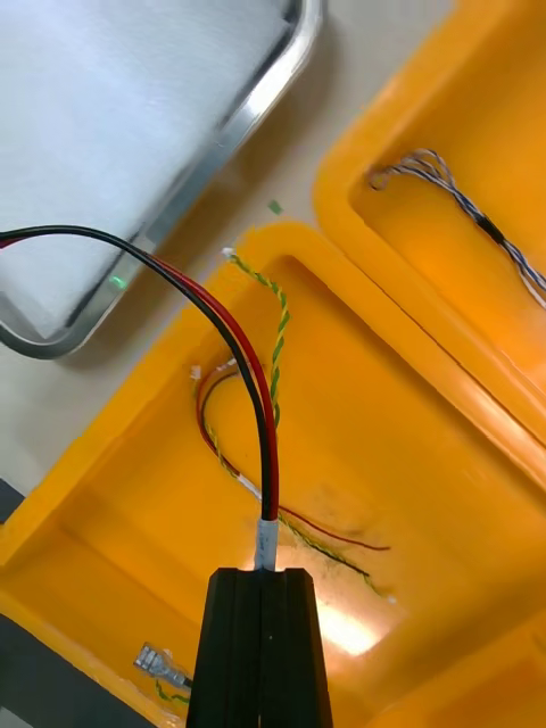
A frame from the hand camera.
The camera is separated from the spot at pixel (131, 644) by 31.0 cm.
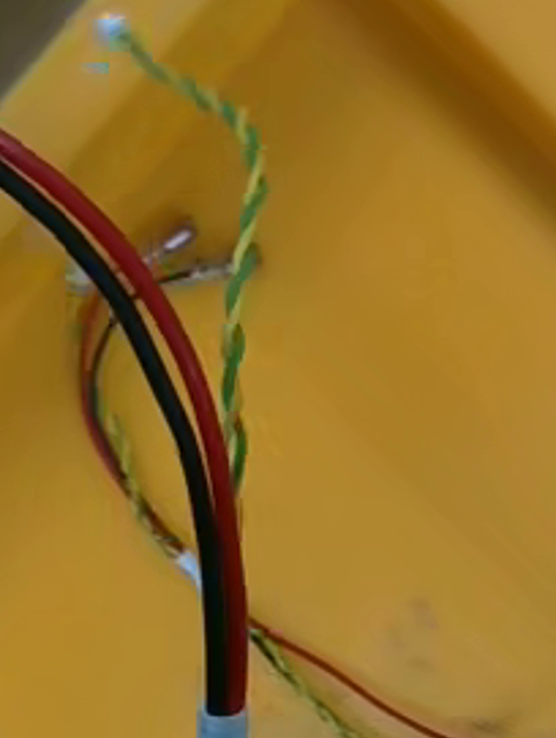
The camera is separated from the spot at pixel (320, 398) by 26.5 cm.
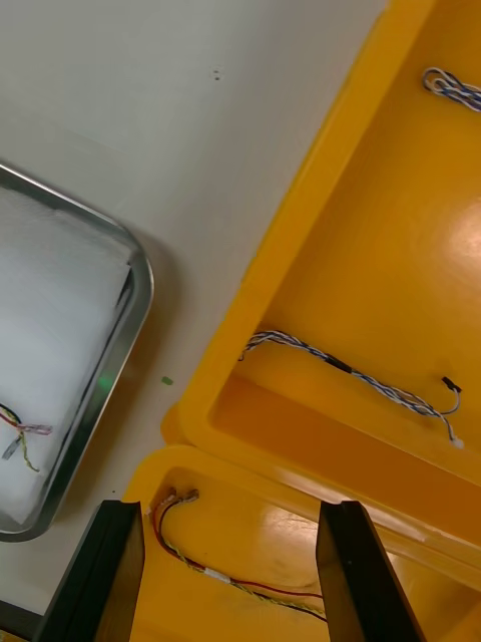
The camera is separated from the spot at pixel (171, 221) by 24.4 cm.
